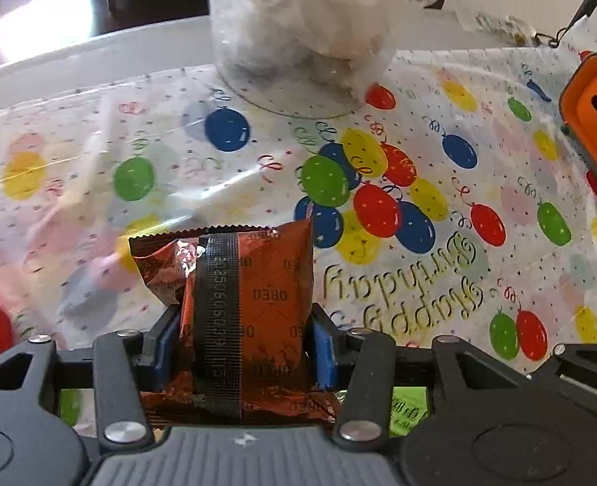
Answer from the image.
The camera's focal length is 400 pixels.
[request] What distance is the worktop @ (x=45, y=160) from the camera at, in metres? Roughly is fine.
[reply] roughly 0.30 metres
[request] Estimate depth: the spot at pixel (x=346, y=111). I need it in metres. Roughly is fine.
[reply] roughly 0.39 metres
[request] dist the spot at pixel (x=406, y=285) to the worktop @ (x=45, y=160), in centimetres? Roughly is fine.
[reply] roughly 33 centimetres
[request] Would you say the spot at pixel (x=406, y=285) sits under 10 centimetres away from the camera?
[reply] no
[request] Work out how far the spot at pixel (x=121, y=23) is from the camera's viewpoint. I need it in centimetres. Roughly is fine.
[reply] roughly 153 centimetres
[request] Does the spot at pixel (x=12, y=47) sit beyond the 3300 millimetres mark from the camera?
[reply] no
